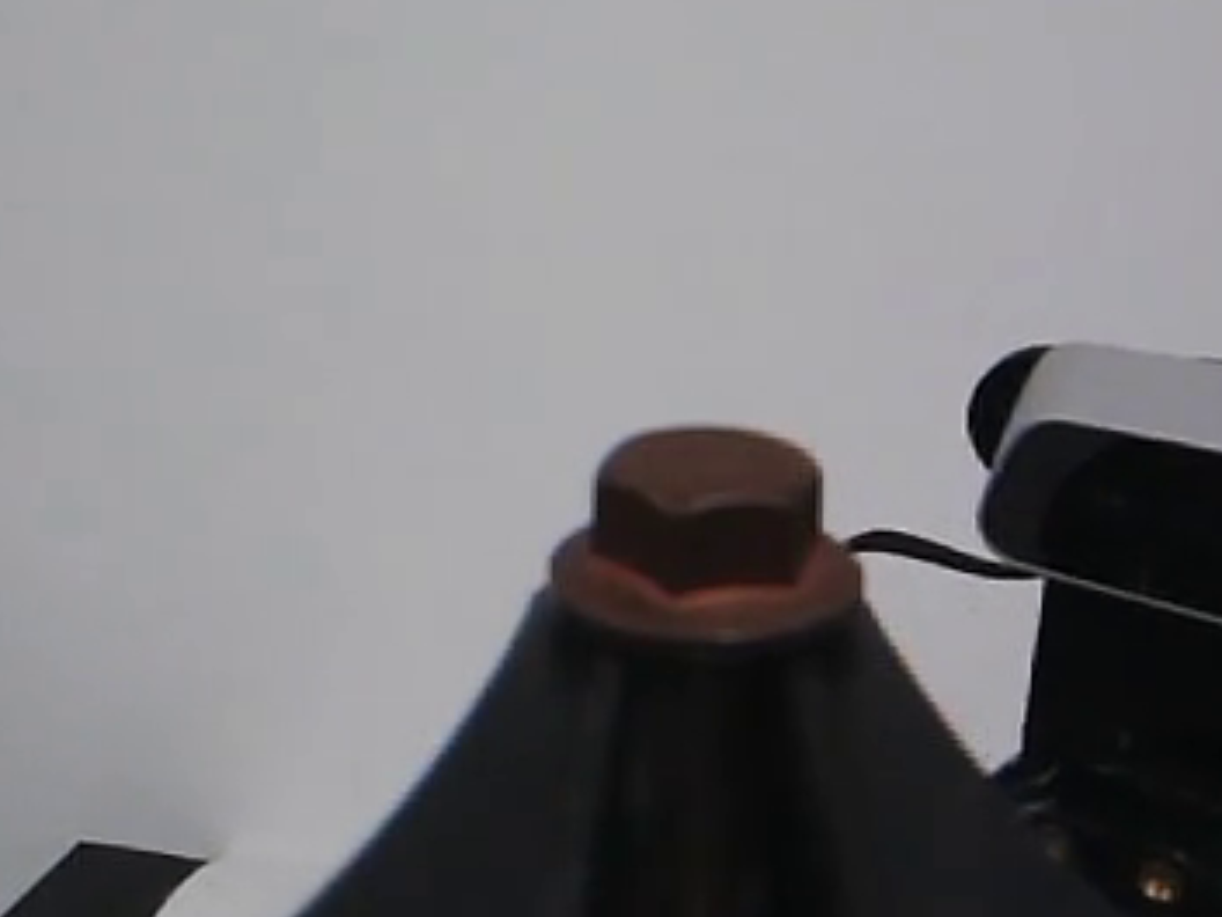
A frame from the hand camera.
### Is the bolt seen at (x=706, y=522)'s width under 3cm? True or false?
true

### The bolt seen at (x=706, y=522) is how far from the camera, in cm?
I'd estimate 10.6cm.

